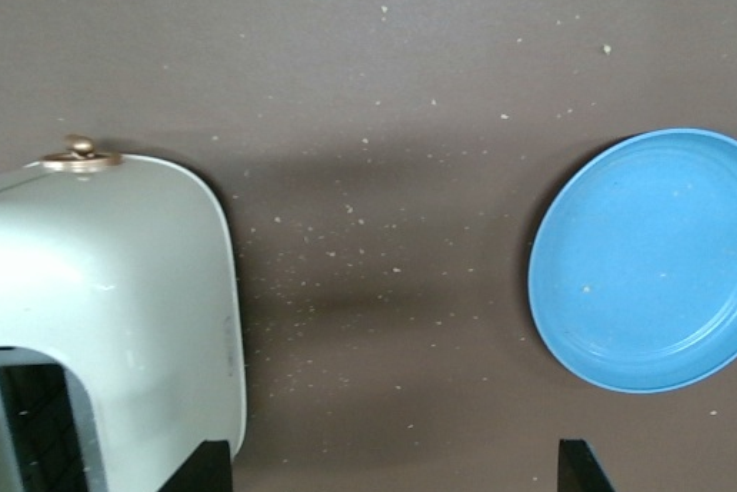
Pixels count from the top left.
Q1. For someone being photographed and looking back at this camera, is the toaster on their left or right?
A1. Right.

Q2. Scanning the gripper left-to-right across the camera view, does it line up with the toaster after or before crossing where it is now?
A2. Before.

